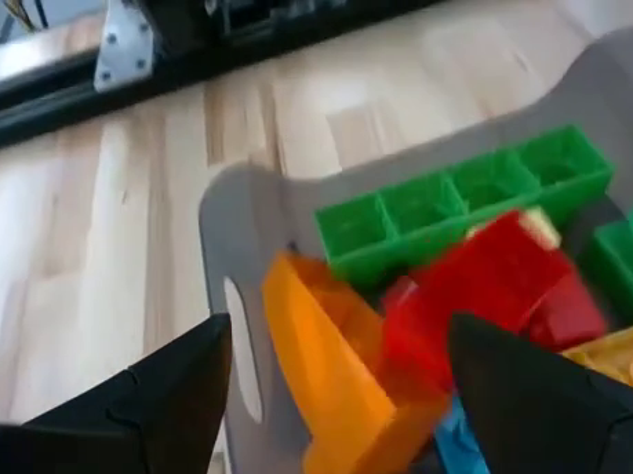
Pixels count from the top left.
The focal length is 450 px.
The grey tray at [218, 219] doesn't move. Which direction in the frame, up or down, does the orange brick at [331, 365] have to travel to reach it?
Up
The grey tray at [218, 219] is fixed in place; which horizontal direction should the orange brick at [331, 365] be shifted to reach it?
Left
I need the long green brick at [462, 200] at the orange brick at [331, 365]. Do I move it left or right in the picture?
Left
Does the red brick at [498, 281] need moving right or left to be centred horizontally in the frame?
Left
